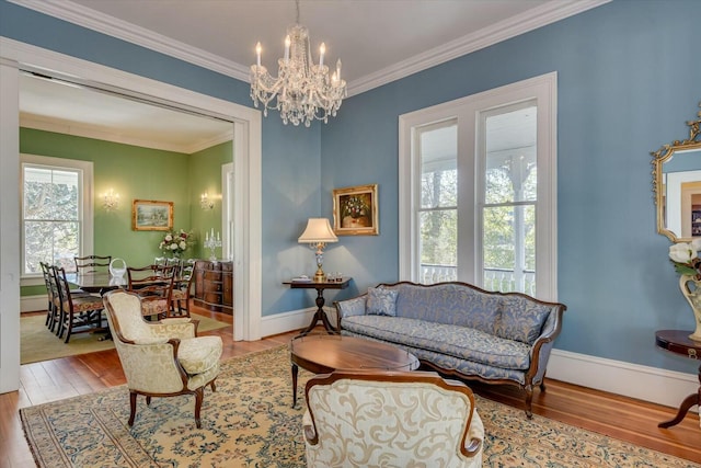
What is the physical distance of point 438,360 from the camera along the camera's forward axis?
3176 mm

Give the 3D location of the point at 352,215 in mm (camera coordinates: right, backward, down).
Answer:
(23, -5207, -261)

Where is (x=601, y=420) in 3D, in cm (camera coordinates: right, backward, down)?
(180, -266, 134)

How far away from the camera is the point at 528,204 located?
3.64m

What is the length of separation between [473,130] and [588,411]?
275cm

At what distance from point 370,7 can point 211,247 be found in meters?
5.59

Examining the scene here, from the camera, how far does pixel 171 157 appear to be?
26.6ft

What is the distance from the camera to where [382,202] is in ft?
16.0

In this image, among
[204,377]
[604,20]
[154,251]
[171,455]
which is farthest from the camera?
[154,251]

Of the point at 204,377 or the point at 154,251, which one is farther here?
the point at 154,251

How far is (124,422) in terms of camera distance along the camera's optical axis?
8.65ft

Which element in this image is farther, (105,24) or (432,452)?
(105,24)

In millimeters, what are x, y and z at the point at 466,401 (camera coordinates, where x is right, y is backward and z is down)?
(410, -1317, 595)

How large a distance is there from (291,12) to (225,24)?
0.72 meters

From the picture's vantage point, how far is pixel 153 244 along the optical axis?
25.8 feet

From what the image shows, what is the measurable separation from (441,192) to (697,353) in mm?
2618

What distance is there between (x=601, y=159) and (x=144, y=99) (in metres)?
4.48

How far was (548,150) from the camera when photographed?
3459 millimetres

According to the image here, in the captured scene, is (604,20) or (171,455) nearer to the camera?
(171,455)

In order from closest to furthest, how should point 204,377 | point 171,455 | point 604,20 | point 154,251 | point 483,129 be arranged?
point 171,455 < point 204,377 < point 604,20 < point 483,129 < point 154,251

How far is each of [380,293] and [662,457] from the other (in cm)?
263

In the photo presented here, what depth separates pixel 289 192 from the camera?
5.28 metres

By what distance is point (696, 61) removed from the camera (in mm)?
2781
